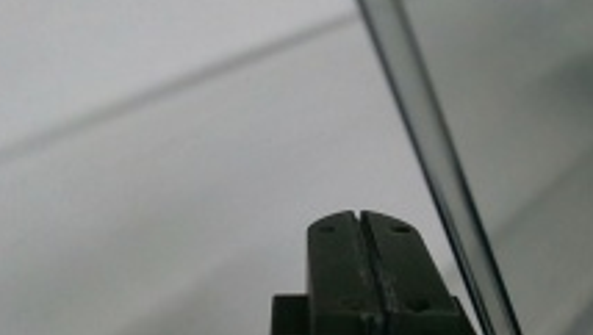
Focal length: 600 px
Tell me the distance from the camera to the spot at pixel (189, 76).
I'd say 20.1 cm.
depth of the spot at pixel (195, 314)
Roughly 14.4 cm from the viewpoint.
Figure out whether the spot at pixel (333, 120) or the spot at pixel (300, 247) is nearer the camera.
Closer: the spot at pixel (300, 247)
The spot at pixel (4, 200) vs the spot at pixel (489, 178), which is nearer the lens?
Going with the spot at pixel (4, 200).
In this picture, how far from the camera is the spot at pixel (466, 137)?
Roughly 21.3 cm.
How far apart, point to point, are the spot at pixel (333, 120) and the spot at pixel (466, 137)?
4.9 cm
